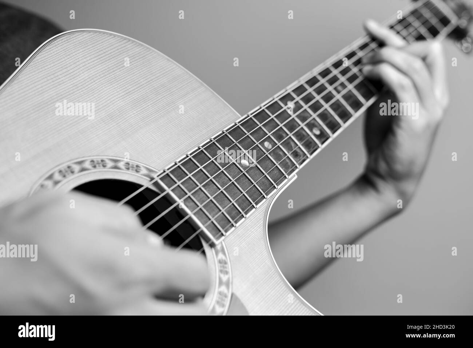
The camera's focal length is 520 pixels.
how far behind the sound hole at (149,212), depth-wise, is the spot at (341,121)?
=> 11.6 cm
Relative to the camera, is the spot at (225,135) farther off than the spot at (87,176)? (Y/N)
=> Y
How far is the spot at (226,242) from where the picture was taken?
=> 37.8 cm
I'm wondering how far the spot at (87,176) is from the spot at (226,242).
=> 11.0 cm
